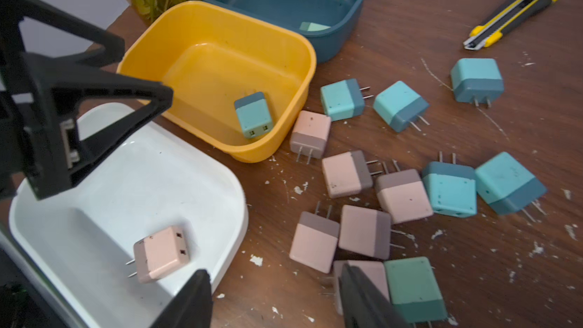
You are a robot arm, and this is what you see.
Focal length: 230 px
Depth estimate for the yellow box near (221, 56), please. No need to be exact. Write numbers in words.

Forty centimetres.

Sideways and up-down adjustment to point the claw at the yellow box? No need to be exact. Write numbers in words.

Left: eight centimetres and up: four centimetres.

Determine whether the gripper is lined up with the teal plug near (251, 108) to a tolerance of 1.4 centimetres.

No.

